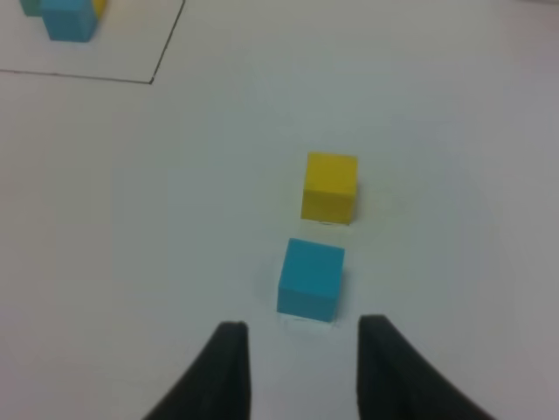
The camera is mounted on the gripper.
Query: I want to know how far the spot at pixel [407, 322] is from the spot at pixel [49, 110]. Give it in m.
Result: 0.371 meters.
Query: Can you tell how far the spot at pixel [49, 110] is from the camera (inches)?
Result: 19.7 inches.
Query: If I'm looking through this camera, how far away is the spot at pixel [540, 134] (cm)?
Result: 51.6 centimeters.
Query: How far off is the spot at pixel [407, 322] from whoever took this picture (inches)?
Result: 15.2 inches.
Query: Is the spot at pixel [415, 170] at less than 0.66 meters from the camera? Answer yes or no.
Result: Yes.
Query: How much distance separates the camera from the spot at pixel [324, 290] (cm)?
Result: 36.1 centimeters.
